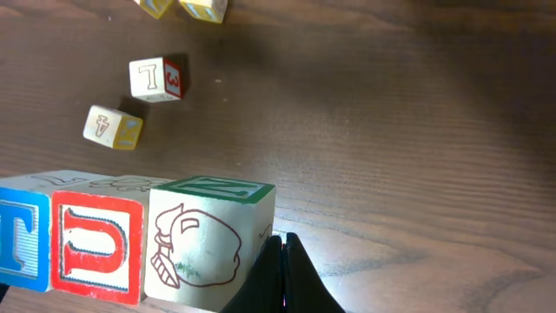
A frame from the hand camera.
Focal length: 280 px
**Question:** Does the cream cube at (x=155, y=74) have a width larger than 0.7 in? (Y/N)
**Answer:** Y

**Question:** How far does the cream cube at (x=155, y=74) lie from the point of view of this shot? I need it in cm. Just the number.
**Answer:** 22.6

